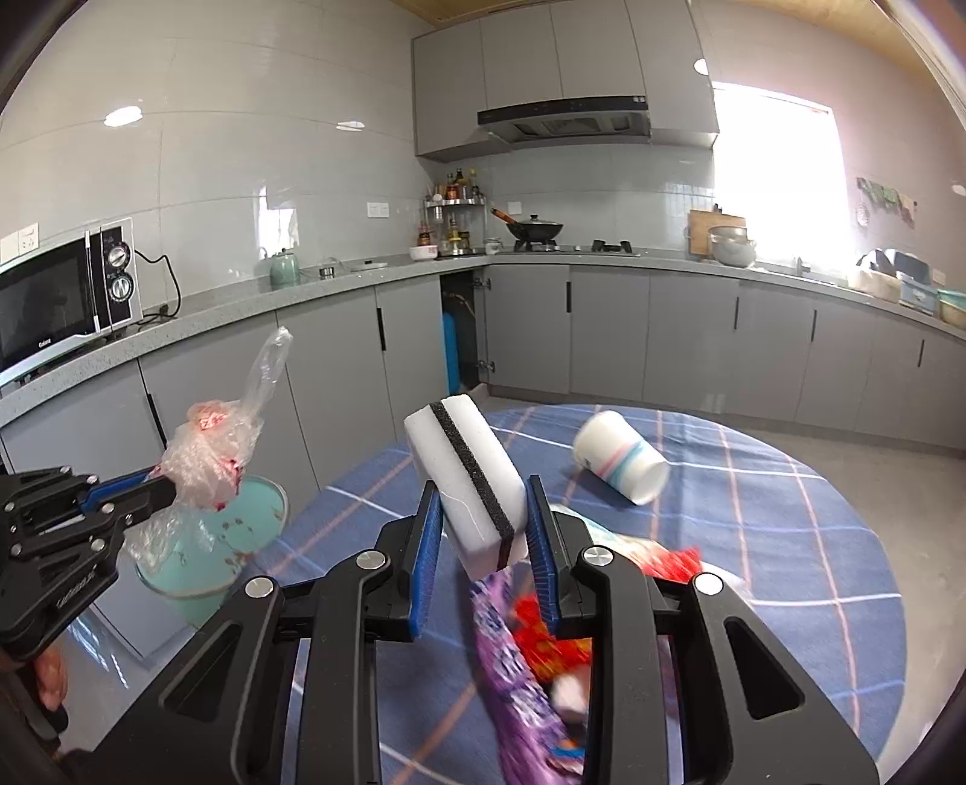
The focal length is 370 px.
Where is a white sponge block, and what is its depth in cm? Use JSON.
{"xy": [465, 477], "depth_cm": 11.7}
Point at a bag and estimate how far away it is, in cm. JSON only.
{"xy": [209, 459], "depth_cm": 16.2}
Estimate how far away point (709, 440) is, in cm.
40.3
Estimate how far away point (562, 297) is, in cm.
171.9
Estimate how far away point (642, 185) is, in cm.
176.7
